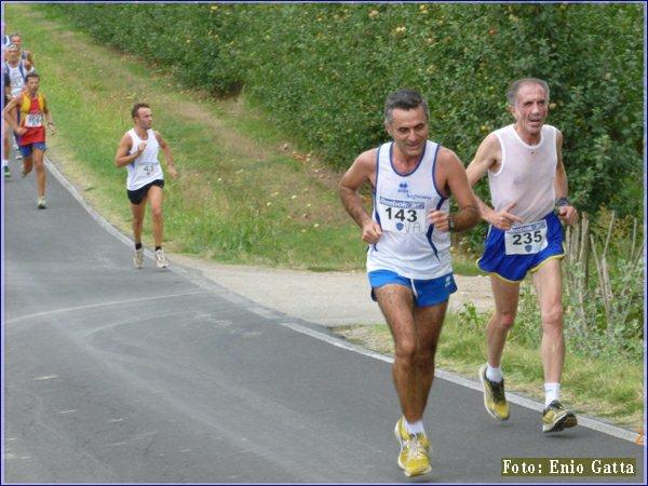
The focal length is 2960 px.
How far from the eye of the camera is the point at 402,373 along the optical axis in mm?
15422

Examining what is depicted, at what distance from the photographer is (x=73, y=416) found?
1891cm

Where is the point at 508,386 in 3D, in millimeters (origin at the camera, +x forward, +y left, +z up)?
(20234, -1261, -980)

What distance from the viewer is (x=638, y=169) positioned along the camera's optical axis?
35937 mm

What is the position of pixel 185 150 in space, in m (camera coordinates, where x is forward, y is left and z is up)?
(59.12, 2.78, 1.85)

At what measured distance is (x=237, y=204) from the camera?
49.7 m

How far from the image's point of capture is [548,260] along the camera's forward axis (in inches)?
695

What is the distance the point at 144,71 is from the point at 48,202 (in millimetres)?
28239

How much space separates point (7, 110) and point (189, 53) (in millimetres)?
23765

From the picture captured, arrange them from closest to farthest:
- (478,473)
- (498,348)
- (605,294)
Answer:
1. (478,473)
2. (498,348)
3. (605,294)

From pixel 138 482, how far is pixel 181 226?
88.8 feet

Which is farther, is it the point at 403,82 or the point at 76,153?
the point at 76,153

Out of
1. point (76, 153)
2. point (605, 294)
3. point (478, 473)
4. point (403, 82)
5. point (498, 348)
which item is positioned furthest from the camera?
point (76, 153)

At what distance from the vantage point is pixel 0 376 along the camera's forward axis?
2156cm

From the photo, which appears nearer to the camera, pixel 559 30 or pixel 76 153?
pixel 559 30

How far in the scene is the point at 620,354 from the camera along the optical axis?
888 inches

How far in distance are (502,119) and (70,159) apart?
20.4 meters

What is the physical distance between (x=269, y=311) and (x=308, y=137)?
28.0 m

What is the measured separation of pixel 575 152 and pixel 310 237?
12.9 meters

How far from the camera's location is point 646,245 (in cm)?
2312

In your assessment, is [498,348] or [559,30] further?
[559,30]

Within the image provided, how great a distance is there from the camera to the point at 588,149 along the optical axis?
117 feet

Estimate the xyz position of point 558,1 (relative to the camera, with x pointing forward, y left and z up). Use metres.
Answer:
(34.28, -2.72, 2.80)
